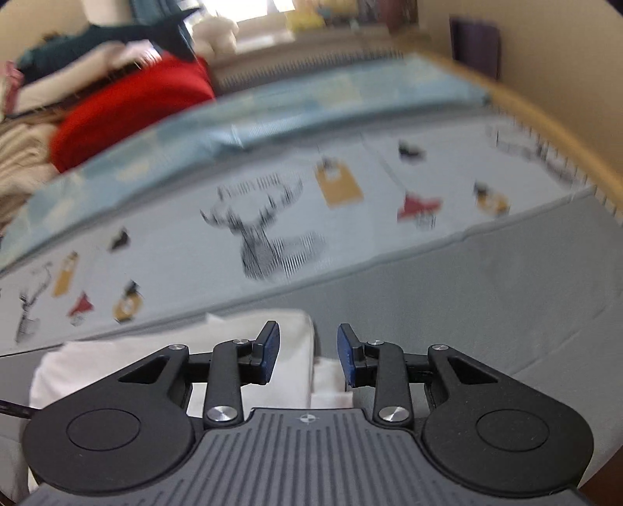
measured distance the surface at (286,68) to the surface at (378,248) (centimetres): 106.2
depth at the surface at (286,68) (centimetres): 104.8
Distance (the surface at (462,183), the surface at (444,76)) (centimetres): 52.4
